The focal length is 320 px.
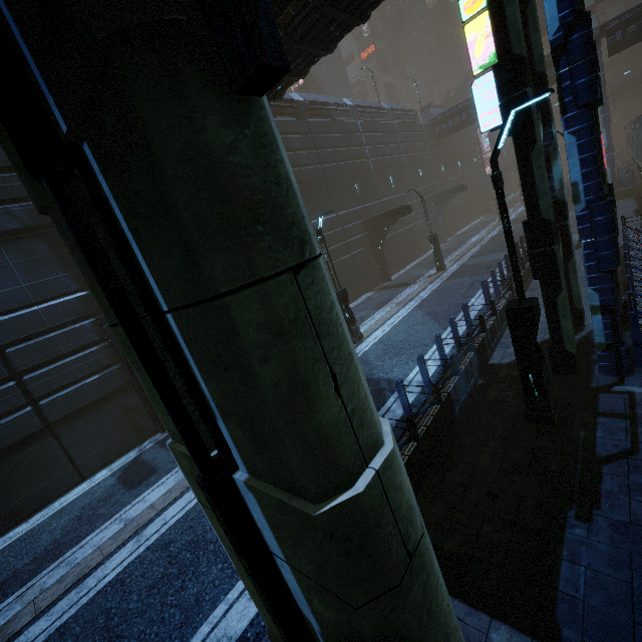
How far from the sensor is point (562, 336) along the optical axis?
7156 mm

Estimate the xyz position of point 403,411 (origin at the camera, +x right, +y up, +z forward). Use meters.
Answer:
(1.95, -2.14, 7.57)

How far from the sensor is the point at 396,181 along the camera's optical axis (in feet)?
92.2

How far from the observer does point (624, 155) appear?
5584cm

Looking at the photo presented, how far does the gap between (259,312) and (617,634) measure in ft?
16.9

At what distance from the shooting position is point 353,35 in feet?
198

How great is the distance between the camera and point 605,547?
13.5 feet

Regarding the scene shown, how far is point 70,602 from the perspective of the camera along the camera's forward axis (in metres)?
6.29

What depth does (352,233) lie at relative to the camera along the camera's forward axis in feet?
74.1

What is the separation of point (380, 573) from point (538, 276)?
7201 mm

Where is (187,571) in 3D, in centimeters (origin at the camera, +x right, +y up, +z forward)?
(-251, -469, 602)

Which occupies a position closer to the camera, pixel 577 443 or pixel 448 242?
pixel 577 443

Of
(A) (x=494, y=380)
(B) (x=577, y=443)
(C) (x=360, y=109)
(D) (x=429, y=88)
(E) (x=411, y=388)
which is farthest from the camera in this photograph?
(D) (x=429, y=88)

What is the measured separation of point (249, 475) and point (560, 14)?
26.6 feet

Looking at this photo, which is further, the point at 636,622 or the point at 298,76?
the point at 298,76

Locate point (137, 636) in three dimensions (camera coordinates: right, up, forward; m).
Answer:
(-2.95, -5.08, 5.17)

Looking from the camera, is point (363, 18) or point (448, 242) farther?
point (448, 242)

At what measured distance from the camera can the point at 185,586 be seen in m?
5.73

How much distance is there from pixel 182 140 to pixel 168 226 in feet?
1.13

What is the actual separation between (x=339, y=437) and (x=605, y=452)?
6.17 m

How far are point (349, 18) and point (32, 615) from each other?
15694 millimetres

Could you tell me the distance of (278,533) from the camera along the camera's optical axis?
77.1 inches

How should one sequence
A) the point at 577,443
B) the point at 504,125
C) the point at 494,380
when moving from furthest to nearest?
the point at 494,380 > the point at 577,443 > the point at 504,125
